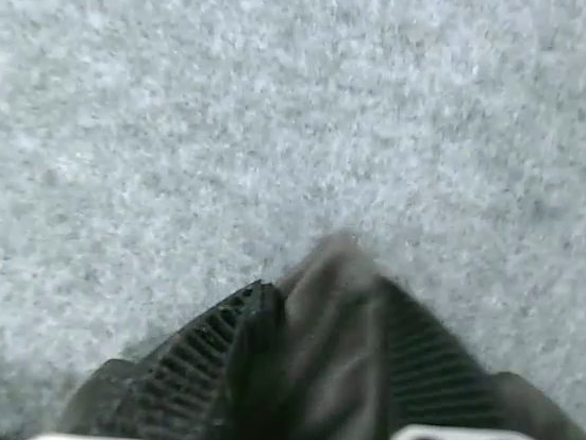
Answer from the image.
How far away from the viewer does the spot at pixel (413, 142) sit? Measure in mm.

Roughly 131 millimeters.

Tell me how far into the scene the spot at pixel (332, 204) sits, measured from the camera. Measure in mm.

Roughly 130 millimeters.

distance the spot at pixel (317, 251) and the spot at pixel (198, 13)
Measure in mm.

Roughly 69 millimeters.

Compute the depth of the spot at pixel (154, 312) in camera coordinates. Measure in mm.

Roughly 127 millimeters.

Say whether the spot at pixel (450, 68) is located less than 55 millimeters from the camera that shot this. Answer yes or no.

No.

